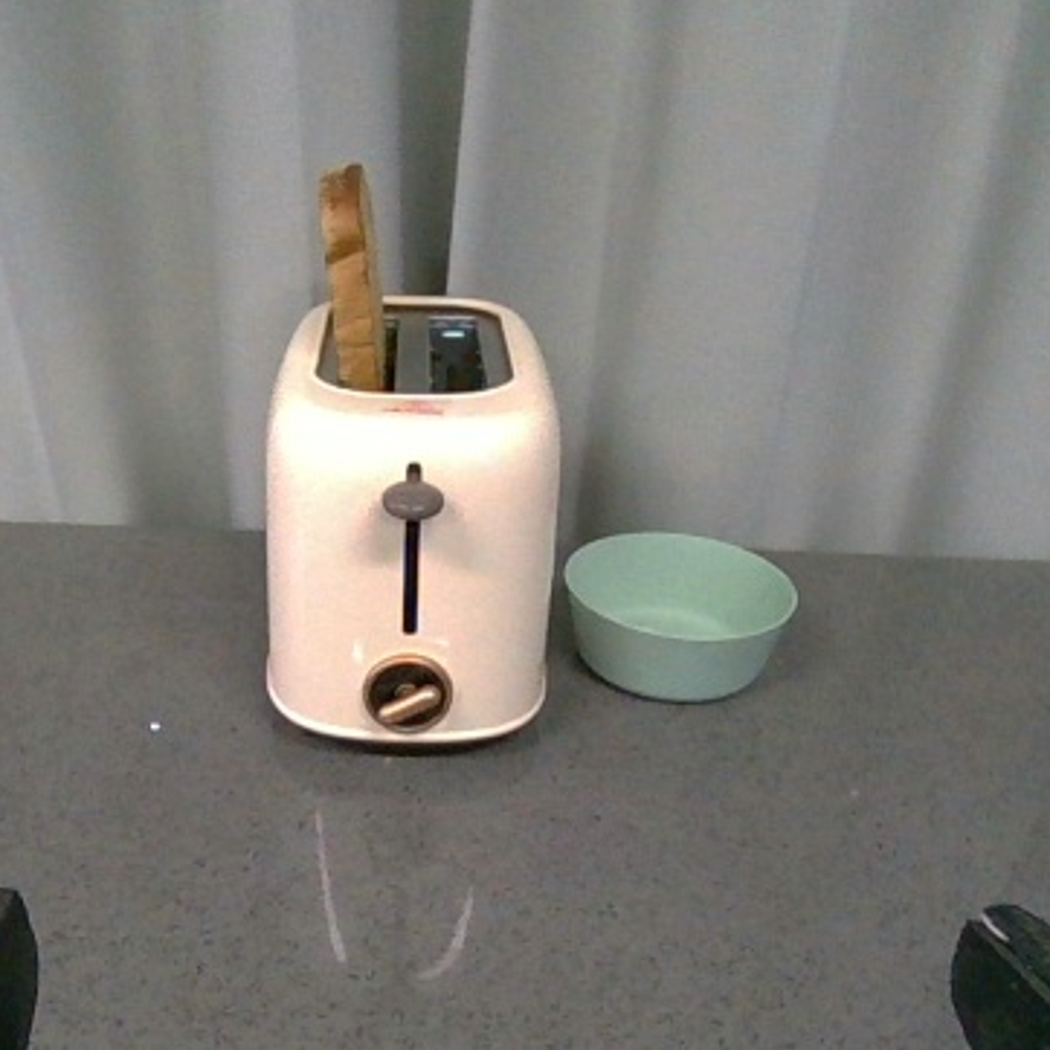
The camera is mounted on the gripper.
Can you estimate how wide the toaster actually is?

12.3 centimetres

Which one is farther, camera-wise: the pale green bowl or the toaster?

the pale green bowl

